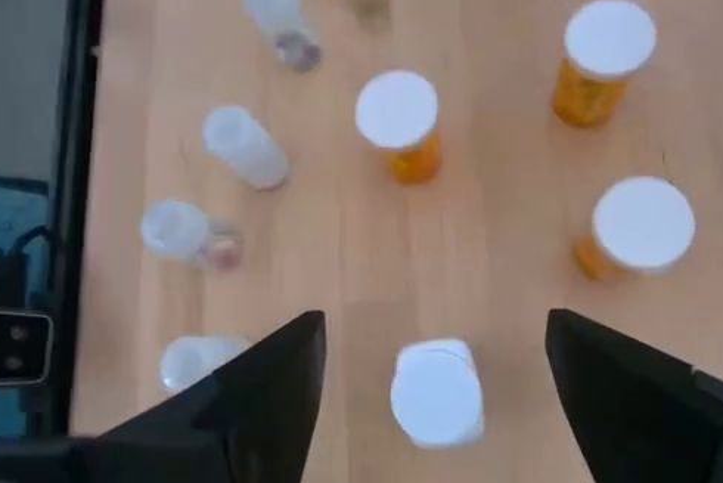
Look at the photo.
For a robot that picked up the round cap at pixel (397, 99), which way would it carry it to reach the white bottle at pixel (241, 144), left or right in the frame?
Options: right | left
left
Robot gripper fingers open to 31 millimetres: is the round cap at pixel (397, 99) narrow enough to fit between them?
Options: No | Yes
No
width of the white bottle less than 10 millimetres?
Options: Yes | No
No
